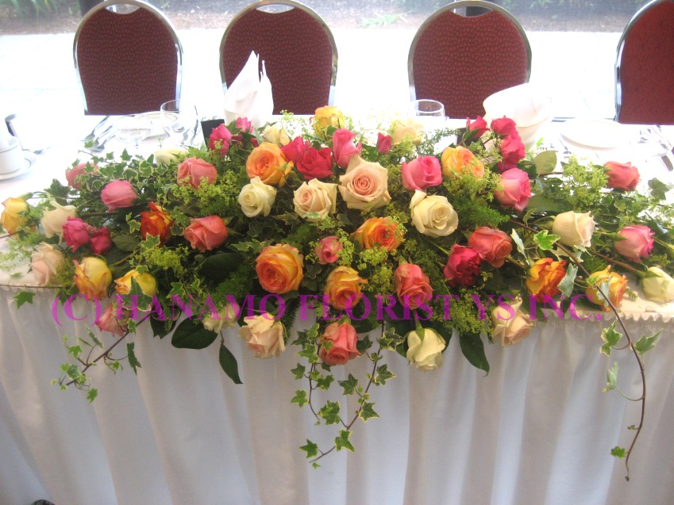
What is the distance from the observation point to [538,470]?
115cm

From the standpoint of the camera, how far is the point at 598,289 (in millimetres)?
891

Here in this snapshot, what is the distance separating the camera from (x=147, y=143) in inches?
59.9

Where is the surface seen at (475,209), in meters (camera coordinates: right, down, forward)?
(0.22, -0.07, 0.95)

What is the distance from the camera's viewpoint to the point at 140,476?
1.28 metres

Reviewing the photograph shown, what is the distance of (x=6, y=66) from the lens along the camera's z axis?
372 centimetres

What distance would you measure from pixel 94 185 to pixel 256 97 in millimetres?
372

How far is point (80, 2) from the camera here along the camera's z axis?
2.88 metres

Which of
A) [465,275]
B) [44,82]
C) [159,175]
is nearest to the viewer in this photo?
[465,275]

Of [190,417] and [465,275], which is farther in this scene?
[190,417]

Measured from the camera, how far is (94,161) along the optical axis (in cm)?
114

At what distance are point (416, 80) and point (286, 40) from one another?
18.5 inches

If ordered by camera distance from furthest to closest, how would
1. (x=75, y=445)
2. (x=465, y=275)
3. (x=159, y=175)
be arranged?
(x=75, y=445) > (x=159, y=175) > (x=465, y=275)

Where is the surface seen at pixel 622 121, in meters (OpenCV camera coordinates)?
(0.99, -0.45, 2.09)

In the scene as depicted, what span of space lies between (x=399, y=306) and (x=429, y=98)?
134 centimetres

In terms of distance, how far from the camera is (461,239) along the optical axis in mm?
966

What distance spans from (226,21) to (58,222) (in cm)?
283

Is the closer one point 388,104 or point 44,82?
point 388,104

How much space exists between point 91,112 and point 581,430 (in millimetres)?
1930

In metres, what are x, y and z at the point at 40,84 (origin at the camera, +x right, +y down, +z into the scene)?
(-1.78, -1.01, 3.62)

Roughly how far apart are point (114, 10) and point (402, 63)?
1847 mm

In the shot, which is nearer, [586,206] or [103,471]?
[586,206]

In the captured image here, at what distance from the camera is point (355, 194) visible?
0.91 meters
